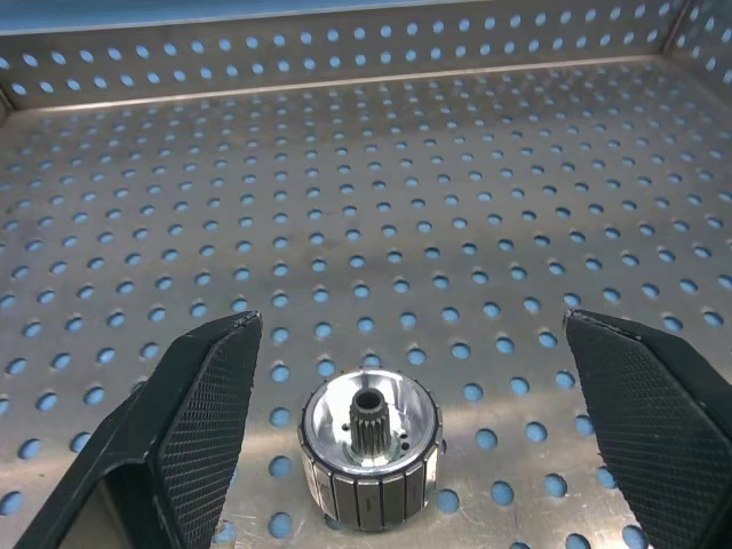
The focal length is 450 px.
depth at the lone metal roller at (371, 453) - 151 millimeters
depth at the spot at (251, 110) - 343 millimeters
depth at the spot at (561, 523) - 164 millimeters
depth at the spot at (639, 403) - 76 millimeters
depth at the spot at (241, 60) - 344 millimeters
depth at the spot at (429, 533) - 161 millimeters
